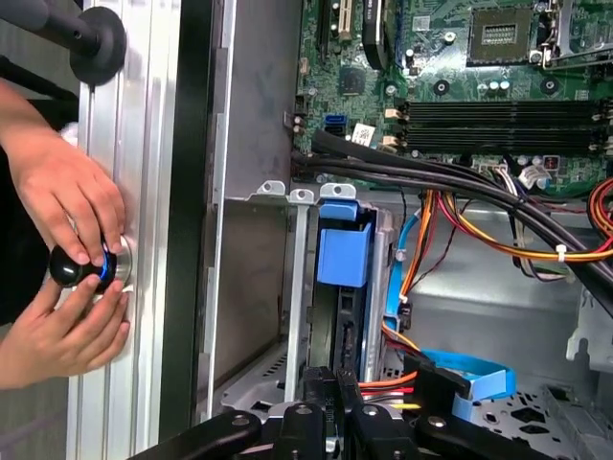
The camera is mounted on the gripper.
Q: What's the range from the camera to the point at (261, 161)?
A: 28.4 cm
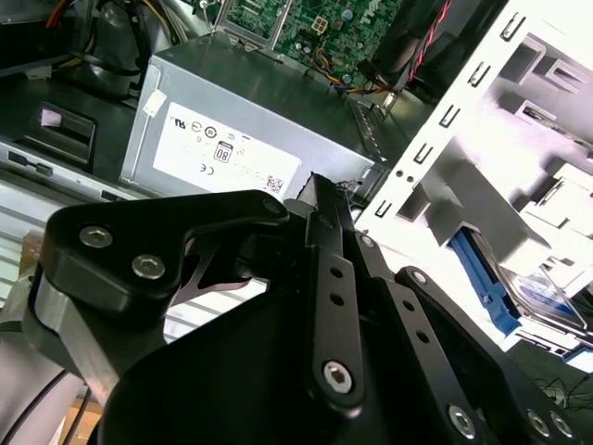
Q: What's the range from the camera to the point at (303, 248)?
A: 10.6 cm
